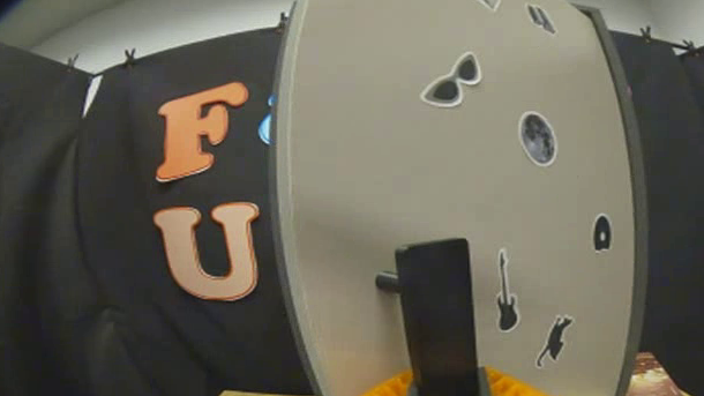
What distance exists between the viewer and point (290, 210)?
0.139 m

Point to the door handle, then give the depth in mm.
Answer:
(439,343), 127 mm

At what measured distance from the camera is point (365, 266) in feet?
0.484

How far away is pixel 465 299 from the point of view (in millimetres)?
131

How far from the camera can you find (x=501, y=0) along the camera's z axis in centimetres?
19.6

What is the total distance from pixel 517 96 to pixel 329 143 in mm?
111

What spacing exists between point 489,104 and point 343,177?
8.9 cm

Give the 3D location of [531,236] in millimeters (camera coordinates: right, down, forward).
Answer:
(92, 22, 172)

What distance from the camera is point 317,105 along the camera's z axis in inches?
5.81

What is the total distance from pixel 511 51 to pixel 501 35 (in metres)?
0.013

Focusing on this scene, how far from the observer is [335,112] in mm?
150

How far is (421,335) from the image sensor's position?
12.5cm

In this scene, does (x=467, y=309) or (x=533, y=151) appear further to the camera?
(x=533, y=151)

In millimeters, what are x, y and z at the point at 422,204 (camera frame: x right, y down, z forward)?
(31, 3, 159)

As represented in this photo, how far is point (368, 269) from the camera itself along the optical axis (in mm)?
148

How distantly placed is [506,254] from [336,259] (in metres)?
0.084
